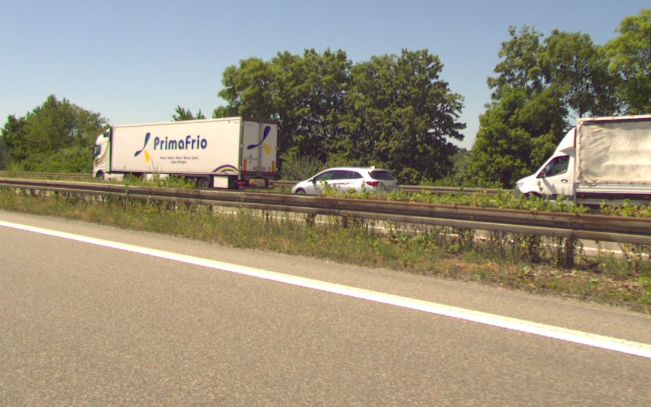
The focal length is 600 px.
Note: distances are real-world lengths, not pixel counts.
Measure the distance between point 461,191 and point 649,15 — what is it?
2625cm

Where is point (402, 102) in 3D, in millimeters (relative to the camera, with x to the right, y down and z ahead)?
(5240, -6651, 40072)

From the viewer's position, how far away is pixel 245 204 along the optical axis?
11.8m

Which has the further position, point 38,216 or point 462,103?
point 462,103

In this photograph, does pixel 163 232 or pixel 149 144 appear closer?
pixel 163 232

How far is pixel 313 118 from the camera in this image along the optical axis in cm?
5166

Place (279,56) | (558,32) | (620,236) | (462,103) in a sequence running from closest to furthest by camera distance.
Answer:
(620,236), (558,32), (462,103), (279,56)

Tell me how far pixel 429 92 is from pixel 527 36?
682 centimetres

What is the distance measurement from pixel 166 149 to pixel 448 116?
1774 cm

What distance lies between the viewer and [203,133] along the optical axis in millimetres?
33234

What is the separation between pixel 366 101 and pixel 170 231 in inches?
1234

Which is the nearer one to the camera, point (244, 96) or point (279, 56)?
point (244, 96)

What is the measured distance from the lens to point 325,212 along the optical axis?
10311 millimetres

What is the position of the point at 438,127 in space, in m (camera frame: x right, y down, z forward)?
(7.49, -4.88, 39.08)

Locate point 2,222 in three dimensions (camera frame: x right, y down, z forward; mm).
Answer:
(-7530, 414, 14483)

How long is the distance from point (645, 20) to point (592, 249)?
27364mm

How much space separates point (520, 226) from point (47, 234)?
29.7ft

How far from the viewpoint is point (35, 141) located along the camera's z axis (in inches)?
3163

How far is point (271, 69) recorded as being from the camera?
47.9m

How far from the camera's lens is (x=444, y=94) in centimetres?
3861

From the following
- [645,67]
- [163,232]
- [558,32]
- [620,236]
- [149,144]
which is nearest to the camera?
[620,236]

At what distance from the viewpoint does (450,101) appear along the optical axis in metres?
40.6

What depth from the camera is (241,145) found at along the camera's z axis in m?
30.9
